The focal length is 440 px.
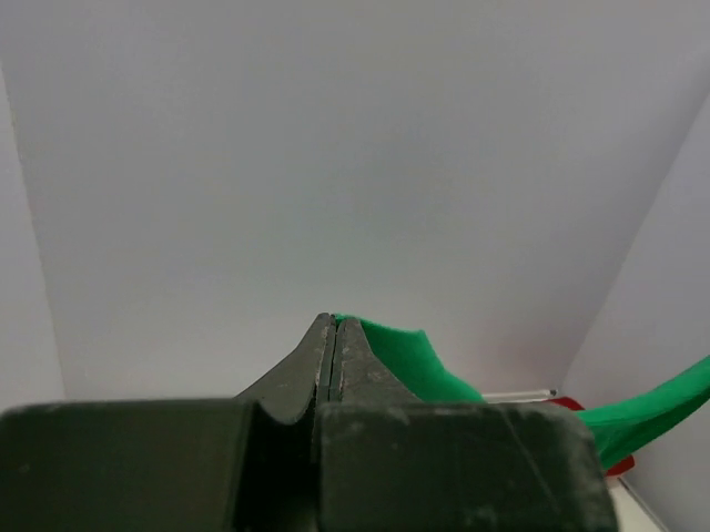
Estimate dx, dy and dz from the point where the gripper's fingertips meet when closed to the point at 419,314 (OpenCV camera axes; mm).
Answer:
(139, 74, 791)

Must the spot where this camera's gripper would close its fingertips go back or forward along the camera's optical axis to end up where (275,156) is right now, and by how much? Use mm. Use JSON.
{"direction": "forward", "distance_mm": 546}

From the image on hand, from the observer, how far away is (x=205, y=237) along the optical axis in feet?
2.416

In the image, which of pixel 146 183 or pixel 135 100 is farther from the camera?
pixel 146 183

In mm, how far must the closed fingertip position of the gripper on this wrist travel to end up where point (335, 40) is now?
598

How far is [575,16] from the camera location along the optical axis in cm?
69.8

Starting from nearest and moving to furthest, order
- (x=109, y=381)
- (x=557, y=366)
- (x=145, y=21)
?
1. (x=145, y=21)
2. (x=109, y=381)
3. (x=557, y=366)

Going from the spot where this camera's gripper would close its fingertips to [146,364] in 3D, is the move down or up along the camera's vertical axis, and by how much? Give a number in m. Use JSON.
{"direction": "down", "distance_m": 0.161}

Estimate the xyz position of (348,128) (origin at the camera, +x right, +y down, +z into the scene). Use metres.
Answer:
(-0.015, -0.233, 0.701)

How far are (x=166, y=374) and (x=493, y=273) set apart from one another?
0.703 metres

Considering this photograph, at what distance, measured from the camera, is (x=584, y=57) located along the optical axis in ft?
2.418

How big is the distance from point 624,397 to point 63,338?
1191 millimetres

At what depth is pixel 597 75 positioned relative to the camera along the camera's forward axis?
76.2 cm

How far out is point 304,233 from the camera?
2.548ft

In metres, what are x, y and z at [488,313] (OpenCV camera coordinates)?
(0.298, 0.093, 0.989)

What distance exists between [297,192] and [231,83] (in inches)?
7.67

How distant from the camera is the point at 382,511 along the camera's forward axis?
0.030 m

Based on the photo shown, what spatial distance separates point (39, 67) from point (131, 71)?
0.357ft

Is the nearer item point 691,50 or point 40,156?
point 40,156

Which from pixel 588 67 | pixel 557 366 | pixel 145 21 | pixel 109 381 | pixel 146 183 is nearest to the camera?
pixel 145 21

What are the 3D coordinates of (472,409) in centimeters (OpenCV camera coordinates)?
(0.9, 1.1, 3.4)

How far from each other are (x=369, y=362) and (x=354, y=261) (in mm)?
736

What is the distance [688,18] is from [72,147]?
40.42 inches

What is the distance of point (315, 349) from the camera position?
10.6cm

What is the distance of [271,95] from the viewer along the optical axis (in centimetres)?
64.6

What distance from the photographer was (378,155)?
28.99 inches

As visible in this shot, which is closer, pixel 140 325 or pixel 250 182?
pixel 250 182
